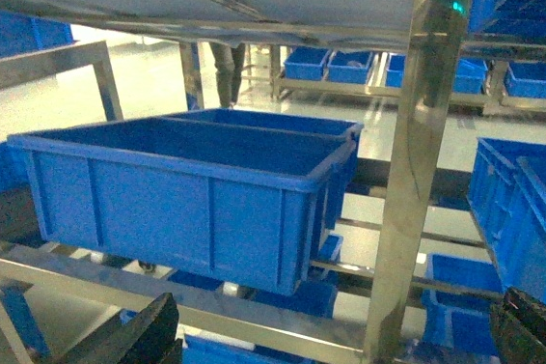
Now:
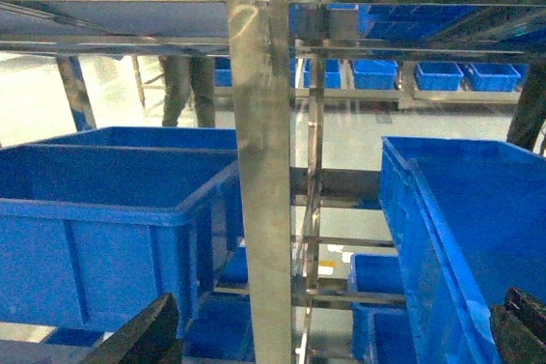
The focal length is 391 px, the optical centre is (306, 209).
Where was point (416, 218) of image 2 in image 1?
[524, 214]
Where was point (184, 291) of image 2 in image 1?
[299, 254]
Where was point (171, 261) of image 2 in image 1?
[294, 224]
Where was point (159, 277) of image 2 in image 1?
[281, 238]
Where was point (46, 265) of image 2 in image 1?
[187, 216]
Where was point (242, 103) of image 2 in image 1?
[410, 81]
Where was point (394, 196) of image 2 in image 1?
[489, 196]
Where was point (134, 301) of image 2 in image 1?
[255, 257]
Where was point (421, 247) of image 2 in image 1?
[529, 241]
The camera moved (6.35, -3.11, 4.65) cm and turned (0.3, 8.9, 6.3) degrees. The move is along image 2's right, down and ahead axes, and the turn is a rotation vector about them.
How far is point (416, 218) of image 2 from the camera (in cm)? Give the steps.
In image 1: (524, 214)
Lens distortion: small
Without the rotation = (524, 214) rotated by (-0.3, -8.9, -6.3) degrees = (450, 197)
Shift in x = 450 - 416 = 34 px
Pixels from centre = 450 - 306 = 144 px
Depth = (focal length × move right - pixels from centre × move ahead) / shift = (391 × 6.35 - 144 × 4.65) / 34 = (2482.85 - 669.6) / 34 = 1813.25 / 34 = 53.3 cm
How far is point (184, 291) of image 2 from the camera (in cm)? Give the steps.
In image 1: (299, 254)
Lens distortion: small
Without the rotation = (299, 254) rotated by (-0.3, -8.9, -6.3) degrees = (243, 261)
Shift in x = 243 - 184 = 59 px
Pixels from centre = 243 - 306 = -63 px
Depth = (focal length × move right - pixels from centre × move ahead) / shift = (391 × 6.35 - (-63) × 4.65) / 59 = (2482.85 - (-292.95)) / 59 = 2775.8 / 59 = 47.0 cm
